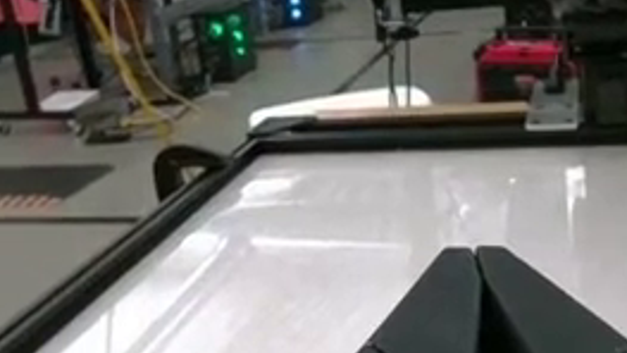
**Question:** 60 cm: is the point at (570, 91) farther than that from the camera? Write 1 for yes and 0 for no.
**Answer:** 1

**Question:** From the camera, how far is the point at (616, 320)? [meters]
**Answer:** approximately 0.440 m

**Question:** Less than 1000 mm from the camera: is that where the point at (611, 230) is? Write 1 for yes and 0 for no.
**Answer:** 1

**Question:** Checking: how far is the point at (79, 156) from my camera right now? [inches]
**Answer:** approximately 166.3 in

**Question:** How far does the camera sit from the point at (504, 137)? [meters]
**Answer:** approximately 0.761 m

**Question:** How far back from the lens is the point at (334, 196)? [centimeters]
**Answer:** approximately 69.9 cm

